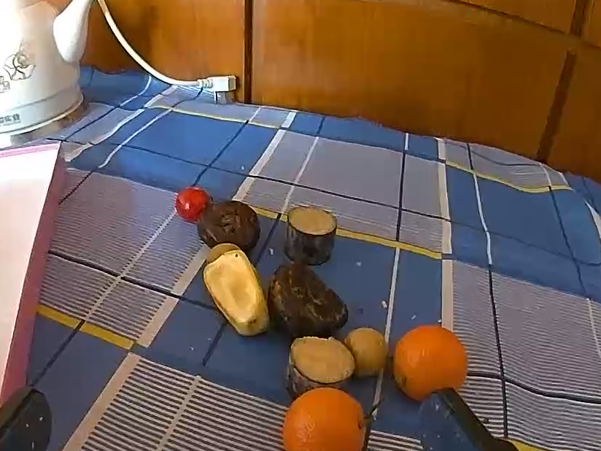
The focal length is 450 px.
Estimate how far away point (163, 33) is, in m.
0.524
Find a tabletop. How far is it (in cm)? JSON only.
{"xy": [571, 273], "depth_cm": 29.6}
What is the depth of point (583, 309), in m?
0.267
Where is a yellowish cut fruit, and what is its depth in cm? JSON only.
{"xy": [235, 295], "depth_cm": 24.7}
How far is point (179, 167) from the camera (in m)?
0.394
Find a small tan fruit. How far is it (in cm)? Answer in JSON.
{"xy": [365, 350], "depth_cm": 22.3}
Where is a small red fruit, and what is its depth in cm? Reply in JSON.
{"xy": [192, 202], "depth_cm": 32.6}
